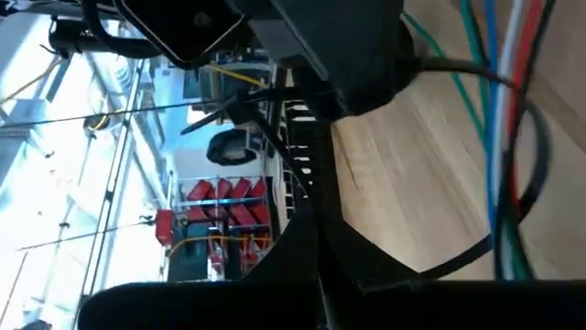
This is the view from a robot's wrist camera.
**Question:** How far off is the spot at (x=499, y=260) from whoever took this picture?
(a) 12.3 cm
(b) 24.4 cm
(c) 3.1 cm
(d) 6.2 cm
**Answer:** a

**Question:** Looking from the camera, how much further away is the spot at (x=306, y=158) than the spot at (x=546, y=230)?
(a) 56.3 cm
(b) 33.9 cm
(c) 20.5 cm
**Answer:** c

**Question:** what depth is the spot at (x=133, y=250) at
(a) 304.1 cm
(b) 142.9 cm
**Answer:** a

**Question:** Find the distance between the spot at (x=518, y=137) and the spot at (x=133, y=250).
(a) 352.4 cm
(b) 164.2 cm
**Answer:** a

